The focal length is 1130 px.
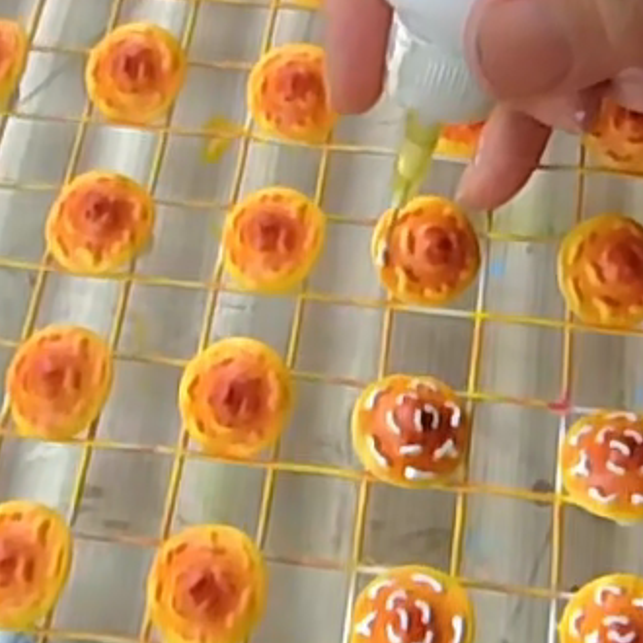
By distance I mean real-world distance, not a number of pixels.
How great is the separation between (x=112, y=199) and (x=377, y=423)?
6.6 centimetres

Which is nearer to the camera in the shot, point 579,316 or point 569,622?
point 569,622

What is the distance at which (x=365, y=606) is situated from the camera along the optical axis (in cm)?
18.1

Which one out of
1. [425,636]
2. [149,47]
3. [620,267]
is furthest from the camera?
[149,47]

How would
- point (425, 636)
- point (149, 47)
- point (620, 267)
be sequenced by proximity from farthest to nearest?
point (149, 47) → point (620, 267) → point (425, 636)

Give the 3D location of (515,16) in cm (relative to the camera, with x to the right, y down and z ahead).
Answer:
(2.4, -3.8, 14.0)

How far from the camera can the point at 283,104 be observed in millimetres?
217

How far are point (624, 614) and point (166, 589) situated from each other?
0.236 ft

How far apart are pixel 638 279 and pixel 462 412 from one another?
39 mm

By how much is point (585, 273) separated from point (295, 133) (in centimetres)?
6.3

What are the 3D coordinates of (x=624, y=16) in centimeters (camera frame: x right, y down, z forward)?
(3.8, -3.8, 13.8)

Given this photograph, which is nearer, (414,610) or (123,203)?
(414,610)

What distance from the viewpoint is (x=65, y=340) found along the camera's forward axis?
0.664ft

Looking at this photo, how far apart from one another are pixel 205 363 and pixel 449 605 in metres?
0.058

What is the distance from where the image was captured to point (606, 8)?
0.138m

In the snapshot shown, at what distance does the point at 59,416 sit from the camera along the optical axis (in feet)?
0.655

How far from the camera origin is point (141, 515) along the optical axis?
0.264m

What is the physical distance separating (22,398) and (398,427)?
6.6 centimetres

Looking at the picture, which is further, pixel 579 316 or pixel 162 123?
pixel 162 123

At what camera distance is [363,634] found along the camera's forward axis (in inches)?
7.04

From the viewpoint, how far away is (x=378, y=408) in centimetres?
19.0

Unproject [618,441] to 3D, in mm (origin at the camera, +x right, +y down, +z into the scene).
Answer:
(48, 20, 181)

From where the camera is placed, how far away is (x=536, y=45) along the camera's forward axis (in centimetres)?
14.0
